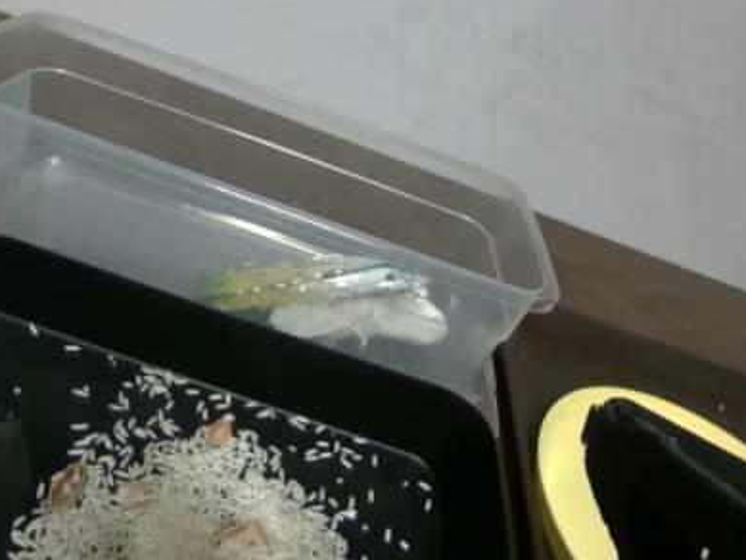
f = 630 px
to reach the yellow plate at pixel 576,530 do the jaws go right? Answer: Yep.
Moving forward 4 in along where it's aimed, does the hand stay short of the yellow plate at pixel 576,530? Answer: Yep.
